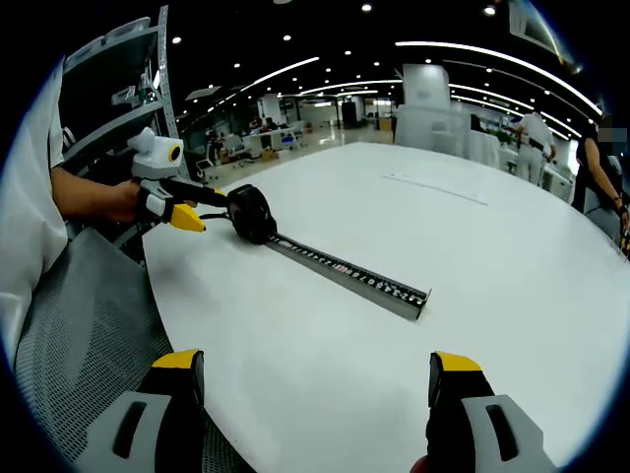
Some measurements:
What's the z-distance of the case seen at column 251, row 213 from the camera? -> 29.9 cm
How far apart are the case seen at column 251, row 213 and the point at column 336, row 217 in real space, point to point? -> 13.9 cm
How far back from the lens is the point at column 194, row 295? -> 24.1 cm
